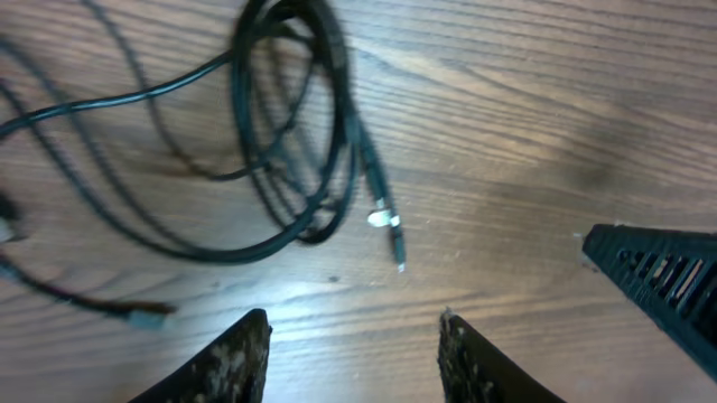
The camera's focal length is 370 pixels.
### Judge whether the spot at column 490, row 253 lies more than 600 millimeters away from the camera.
No

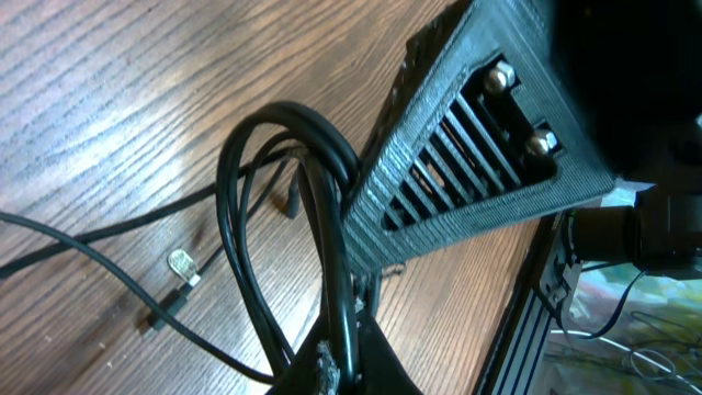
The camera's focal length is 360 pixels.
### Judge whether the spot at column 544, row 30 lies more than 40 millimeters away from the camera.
Yes

